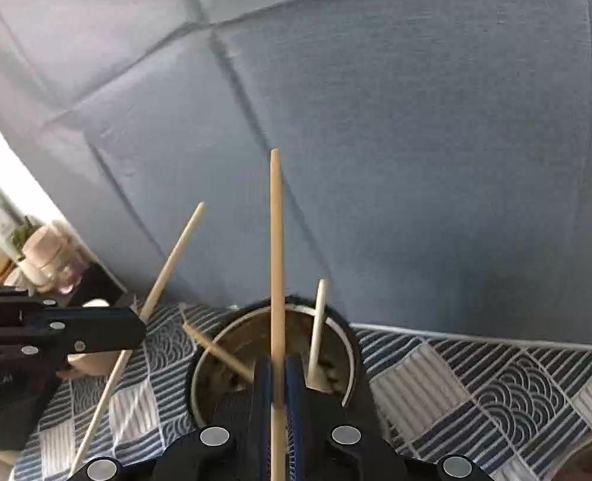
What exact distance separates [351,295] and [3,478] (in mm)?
586

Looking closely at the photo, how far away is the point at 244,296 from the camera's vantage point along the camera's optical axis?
0.393 m

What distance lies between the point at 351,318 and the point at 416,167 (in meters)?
0.187

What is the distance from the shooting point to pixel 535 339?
11.01 inches

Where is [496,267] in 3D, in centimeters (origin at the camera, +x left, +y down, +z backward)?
(-14.6, 1.6, -23.6)

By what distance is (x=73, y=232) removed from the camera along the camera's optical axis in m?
0.469

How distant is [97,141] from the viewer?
29.7 centimetres

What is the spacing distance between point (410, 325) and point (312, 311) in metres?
0.158

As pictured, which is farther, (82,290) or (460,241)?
(82,290)

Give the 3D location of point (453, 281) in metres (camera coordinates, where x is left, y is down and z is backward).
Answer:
(-0.124, 0.030, -0.263)

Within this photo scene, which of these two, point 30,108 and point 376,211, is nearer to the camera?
point 376,211

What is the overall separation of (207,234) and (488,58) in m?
0.278

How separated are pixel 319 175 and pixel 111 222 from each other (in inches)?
11.28

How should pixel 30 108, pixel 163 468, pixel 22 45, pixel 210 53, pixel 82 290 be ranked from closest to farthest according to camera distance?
pixel 163 468, pixel 210 53, pixel 22 45, pixel 30 108, pixel 82 290

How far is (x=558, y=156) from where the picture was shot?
0.526 feet

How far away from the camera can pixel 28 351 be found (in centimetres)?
10.2

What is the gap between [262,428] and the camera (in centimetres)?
7.6

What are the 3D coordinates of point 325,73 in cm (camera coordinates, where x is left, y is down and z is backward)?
(-1.7, -9.3, -18.7)

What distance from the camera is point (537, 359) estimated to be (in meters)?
0.274

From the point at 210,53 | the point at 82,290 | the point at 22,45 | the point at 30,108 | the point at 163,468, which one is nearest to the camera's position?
the point at 163,468

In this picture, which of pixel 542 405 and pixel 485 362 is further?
pixel 485 362

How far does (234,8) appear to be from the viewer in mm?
172

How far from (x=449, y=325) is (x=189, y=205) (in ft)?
0.855
